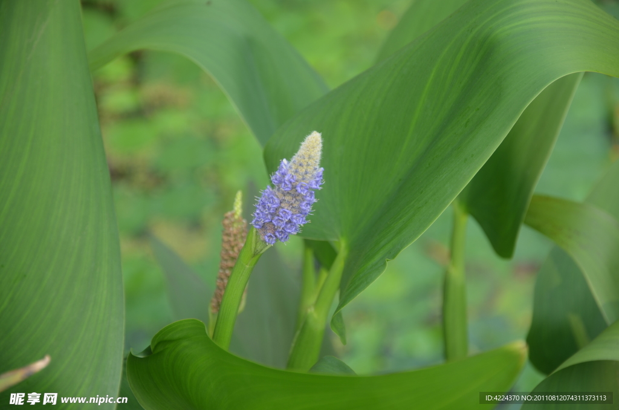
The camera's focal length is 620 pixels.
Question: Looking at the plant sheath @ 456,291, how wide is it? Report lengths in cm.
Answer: 1.9cm

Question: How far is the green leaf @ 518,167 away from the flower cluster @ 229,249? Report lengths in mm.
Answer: 247mm

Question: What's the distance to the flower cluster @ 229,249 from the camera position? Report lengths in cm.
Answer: 44.4cm

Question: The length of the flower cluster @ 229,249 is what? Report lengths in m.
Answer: 0.087m

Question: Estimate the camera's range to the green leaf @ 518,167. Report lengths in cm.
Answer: 51.3cm

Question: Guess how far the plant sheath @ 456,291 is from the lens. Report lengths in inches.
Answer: 22.4in

